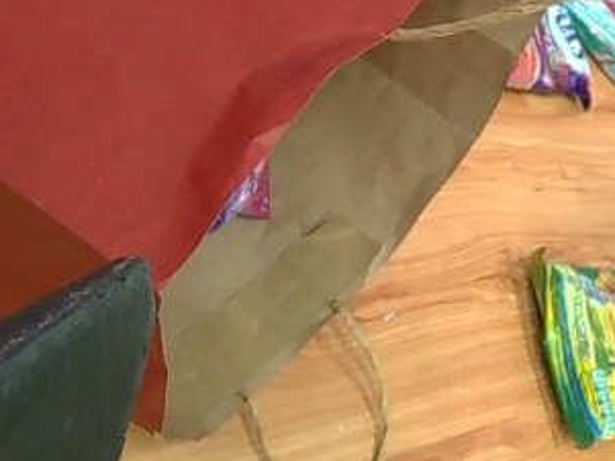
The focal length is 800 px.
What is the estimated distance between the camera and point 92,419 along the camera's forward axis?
5.01 inches

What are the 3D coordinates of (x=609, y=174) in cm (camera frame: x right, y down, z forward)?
(26.3, -4.8, 67.1)

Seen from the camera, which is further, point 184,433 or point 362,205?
point 362,205

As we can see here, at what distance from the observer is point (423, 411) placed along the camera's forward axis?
47.3cm

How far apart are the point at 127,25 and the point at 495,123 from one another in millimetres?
414

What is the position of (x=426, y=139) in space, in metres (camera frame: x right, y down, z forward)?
(0.069, -0.052, 0.455)

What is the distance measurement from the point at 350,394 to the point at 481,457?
9.4 cm

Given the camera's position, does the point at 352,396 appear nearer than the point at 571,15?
Yes

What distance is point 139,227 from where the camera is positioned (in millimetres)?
235

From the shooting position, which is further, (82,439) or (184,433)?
(184,433)

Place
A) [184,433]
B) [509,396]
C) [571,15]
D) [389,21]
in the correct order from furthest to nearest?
[571,15], [509,396], [184,433], [389,21]

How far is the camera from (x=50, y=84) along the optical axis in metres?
0.258

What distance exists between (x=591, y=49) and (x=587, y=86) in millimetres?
83

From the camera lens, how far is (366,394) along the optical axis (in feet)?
1.508

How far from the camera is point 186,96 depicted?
257 mm

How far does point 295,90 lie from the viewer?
0.806ft

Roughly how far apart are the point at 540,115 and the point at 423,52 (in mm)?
251

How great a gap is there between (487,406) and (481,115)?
7.30 inches

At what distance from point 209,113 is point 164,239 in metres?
0.047

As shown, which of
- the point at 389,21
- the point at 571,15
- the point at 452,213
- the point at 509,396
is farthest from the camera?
the point at 571,15

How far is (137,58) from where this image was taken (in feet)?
0.864

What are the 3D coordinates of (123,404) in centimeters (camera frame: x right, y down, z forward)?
(-3.1, 3.0, 14.2)

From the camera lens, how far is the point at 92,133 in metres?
0.251
